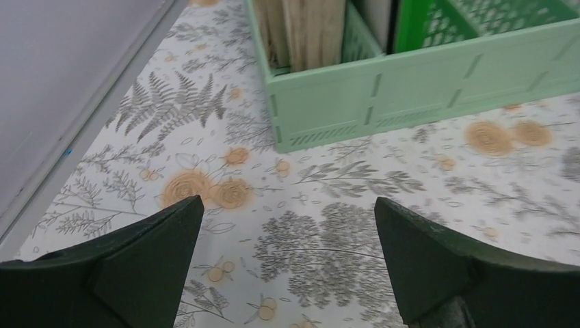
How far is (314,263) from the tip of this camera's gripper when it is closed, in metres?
0.092

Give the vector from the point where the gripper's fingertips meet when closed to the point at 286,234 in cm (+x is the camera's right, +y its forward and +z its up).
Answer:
(-0.2, 8.5, -3.5)

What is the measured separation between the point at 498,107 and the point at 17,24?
1.588 feet

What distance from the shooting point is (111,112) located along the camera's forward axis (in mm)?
318

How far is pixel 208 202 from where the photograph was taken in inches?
9.94

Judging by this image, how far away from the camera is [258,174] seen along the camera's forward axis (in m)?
0.264

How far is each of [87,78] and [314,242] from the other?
358 mm

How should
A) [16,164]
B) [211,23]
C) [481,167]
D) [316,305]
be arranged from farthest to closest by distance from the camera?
1. [211,23]
2. [16,164]
3. [481,167]
4. [316,305]

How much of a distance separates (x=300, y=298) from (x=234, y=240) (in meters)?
0.067

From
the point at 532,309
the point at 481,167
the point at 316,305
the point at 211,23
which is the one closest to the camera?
the point at 532,309

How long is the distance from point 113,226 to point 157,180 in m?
0.051

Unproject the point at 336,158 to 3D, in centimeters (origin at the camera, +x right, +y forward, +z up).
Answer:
(4.1, 26.8, 0.8)

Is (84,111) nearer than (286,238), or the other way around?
(286,238)

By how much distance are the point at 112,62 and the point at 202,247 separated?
321mm

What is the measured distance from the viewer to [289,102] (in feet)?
0.719

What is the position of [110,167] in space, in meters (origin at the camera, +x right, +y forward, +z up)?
(-0.172, 0.277, -0.001)

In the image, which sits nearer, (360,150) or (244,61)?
(360,150)

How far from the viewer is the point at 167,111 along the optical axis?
31.0 centimetres

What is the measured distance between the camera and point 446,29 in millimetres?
250

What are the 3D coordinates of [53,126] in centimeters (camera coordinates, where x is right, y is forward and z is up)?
(-27.7, 33.8, 4.7)

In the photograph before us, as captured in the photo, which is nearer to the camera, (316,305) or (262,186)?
(316,305)

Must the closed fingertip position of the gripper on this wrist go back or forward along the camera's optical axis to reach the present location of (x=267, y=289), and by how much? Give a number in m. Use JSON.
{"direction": "forward", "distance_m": 0.064}

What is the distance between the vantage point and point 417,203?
0.791 feet

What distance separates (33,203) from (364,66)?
12.26 inches

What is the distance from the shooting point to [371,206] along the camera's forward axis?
0.795 ft

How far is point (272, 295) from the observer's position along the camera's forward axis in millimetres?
211

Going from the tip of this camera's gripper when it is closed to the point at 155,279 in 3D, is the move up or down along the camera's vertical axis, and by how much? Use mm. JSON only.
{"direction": "down", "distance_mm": 20}
